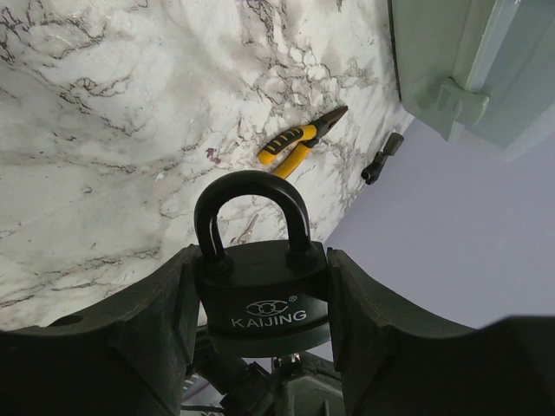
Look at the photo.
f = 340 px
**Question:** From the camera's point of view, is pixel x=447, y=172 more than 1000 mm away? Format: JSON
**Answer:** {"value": false}

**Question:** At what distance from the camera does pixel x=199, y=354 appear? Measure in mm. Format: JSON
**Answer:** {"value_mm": 535}

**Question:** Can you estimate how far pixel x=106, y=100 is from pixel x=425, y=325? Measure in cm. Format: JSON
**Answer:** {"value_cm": 18.0}

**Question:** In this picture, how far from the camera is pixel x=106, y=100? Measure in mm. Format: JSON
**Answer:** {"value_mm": 175}

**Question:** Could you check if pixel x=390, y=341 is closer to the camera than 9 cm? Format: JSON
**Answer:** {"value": true}

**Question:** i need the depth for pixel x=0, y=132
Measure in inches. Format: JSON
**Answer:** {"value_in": 5.7}

